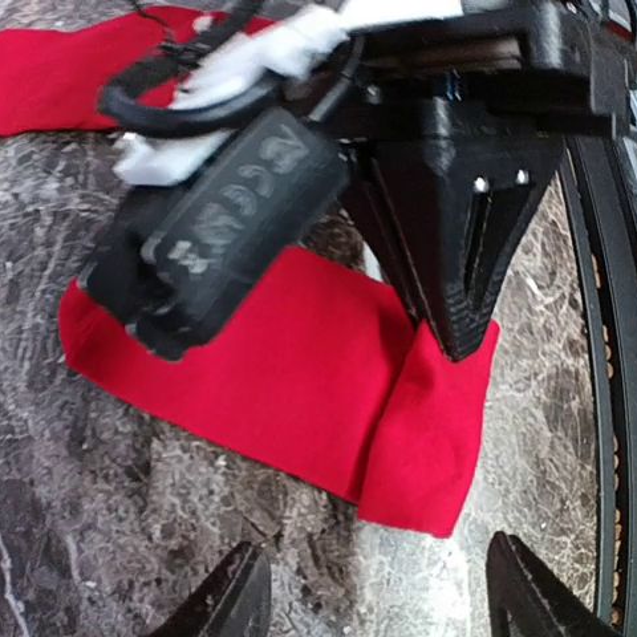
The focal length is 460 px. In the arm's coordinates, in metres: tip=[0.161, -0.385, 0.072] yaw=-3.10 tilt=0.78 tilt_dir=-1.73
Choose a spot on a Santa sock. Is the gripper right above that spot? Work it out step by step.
Santa sock: at (321, 385)
Going straight down, the gripper lands at: (343, 528)
Offset right in the picture ~ -0.008 m
Offset up in the picture ~ 0.049 m
Picture right, in the arm's axes = (cos(yaw), sin(yaw)) = (cos(-3.10), sin(-3.10)) = (-0.999, -0.042)
Picture up, in the arm's axes = (-sin(yaw), cos(yaw)) = (0.042, -0.999)
Move = offset right * picture right + offset up * picture up = -0.008 * (-0.999, -0.042) + 0.049 * (0.042, -0.999) = (0.010, -0.049) m
Goal = tip + move = (0.161, -0.385) + (0.010, -0.049) = (0.171, -0.434) m
Length of the move = sqrt(0.010**2 + (-0.049)**2) = 0.050 m
Lined up (within 0.02 m)? 0.050 >= 0.02, so no
